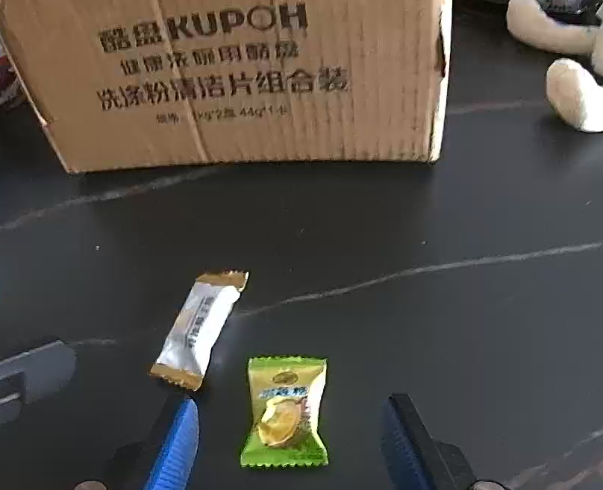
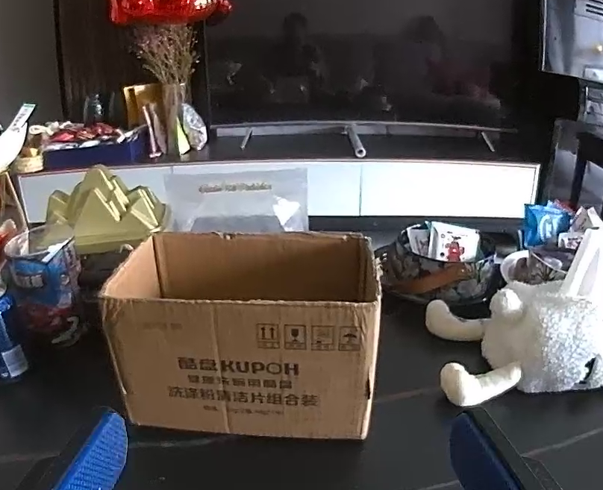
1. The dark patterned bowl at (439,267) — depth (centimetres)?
About 58.9 cm.
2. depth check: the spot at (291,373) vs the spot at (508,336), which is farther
I'd go with the spot at (508,336).
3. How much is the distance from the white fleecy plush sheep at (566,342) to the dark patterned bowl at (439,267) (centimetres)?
I'd say 21.0 cm.
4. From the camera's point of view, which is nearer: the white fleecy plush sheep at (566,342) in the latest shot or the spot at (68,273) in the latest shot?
The white fleecy plush sheep at (566,342) in the latest shot is closest.
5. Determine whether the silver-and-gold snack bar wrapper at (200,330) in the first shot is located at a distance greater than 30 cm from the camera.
No.
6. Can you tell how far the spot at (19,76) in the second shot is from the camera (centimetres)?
285.3 cm from the camera.
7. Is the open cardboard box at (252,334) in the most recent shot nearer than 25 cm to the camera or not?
No.
